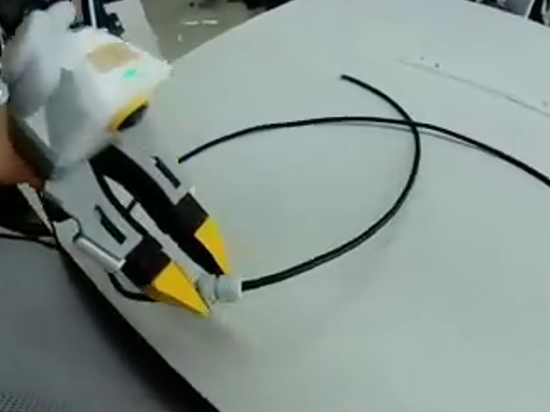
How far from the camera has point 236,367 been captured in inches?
10.15

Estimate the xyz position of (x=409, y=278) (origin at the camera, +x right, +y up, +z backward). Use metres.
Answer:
(0.115, -0.059, -0.285)

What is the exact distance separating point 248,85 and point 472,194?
1.259ft

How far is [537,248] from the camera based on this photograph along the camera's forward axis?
0.915 feet

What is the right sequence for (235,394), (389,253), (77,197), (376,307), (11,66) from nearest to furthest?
1. (11,66)
2. (77,197)
3. (235,394)
4. (376,307)
5. (389,253)

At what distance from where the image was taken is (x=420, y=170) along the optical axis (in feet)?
1.217

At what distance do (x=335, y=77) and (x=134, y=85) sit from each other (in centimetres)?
45.3

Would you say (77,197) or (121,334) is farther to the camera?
(121,334)

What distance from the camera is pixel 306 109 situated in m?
0.486

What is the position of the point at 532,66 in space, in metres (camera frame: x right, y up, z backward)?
(0.491, 0.293, -0.525)

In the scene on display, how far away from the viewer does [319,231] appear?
33.6cm

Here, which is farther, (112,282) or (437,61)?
(437,61)

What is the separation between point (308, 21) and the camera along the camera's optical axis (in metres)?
0.766

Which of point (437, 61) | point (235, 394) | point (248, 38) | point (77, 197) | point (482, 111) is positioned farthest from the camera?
point (248, 38)

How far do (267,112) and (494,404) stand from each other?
0.440 metres

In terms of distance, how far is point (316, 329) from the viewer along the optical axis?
0.884 feet

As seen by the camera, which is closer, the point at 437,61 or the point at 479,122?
the point at 479,122

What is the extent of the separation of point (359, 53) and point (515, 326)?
1.702ft

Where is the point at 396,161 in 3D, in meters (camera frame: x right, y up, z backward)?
(0.135, 0.052, -0.385)

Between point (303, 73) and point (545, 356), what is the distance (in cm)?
51.8

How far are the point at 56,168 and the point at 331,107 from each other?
389mm

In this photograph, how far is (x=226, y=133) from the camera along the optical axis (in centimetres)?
47.9

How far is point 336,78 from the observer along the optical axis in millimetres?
537
